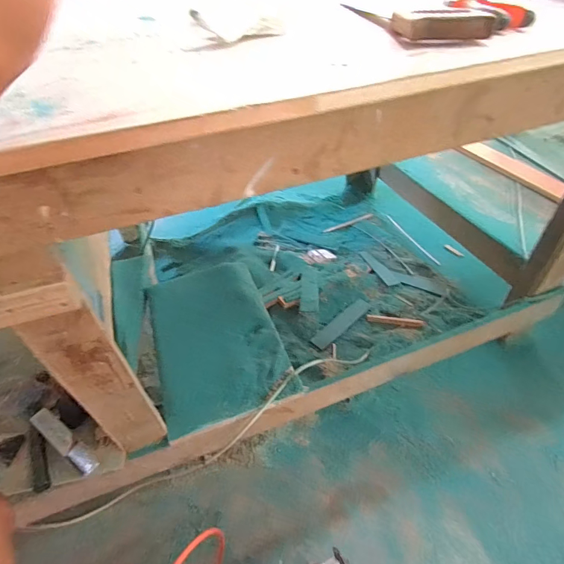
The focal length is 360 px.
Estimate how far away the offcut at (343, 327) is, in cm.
114.1
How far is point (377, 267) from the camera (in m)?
1.290
